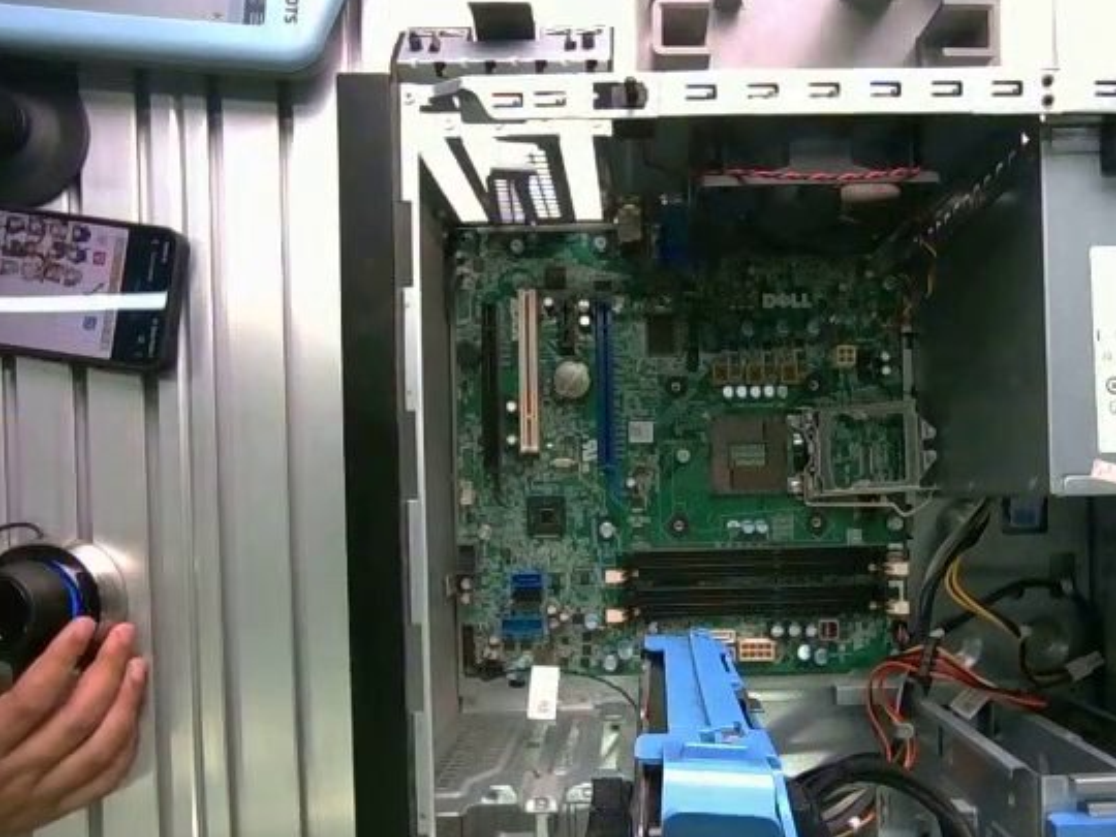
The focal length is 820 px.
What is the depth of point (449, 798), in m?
0.315
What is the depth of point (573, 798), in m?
0.306
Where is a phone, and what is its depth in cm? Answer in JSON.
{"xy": [87, 284], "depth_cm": 44.4}
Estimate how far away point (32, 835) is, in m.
0.456
